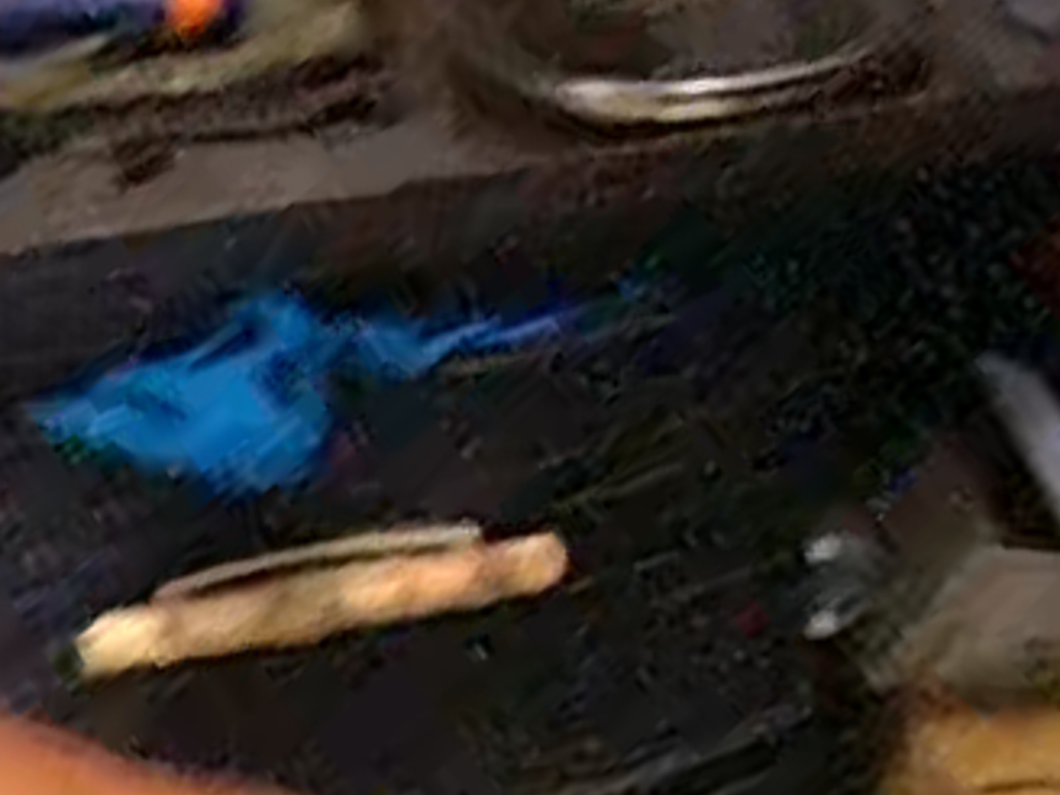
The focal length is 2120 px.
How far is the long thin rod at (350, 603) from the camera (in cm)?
62.8
